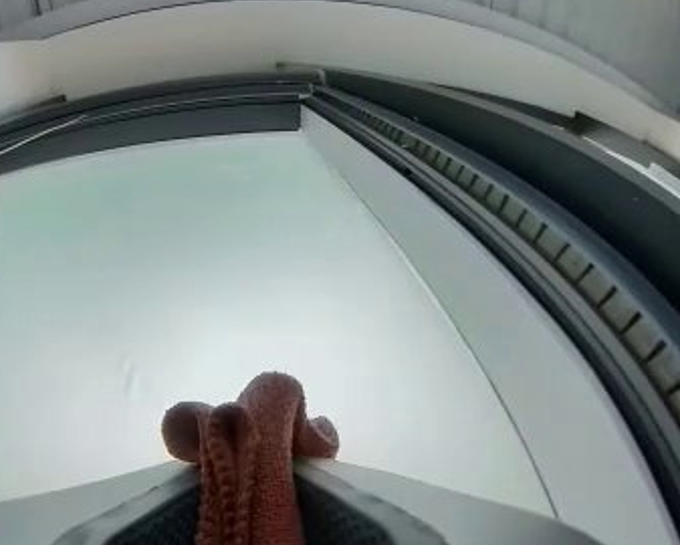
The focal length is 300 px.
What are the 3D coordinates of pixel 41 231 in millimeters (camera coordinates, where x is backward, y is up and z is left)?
(-237, 57, 326)

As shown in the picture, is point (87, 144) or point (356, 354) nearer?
point (356, 354)

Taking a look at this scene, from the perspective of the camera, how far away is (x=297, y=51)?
1.106 meters

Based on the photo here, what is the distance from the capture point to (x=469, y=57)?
1.326 metres

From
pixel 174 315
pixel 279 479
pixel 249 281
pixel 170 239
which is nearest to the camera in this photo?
pixel 279 479

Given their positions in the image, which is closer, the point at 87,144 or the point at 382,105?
the point at 382,105

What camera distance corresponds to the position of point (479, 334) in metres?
0.183

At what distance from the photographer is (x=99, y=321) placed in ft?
0.526

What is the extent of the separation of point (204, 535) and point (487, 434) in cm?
14.5

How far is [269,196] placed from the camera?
1.093 feet

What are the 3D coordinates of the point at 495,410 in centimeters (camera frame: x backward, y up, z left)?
(-16.0, -7.4, -9.0)

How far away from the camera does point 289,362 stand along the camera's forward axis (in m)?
0.165

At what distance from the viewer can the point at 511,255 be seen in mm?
163

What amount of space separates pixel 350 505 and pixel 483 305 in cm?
14.5

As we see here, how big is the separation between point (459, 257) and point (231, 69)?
49.98 inches

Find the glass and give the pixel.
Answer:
(140,321)

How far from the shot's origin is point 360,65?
121.7cm

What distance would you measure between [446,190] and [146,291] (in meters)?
0.225
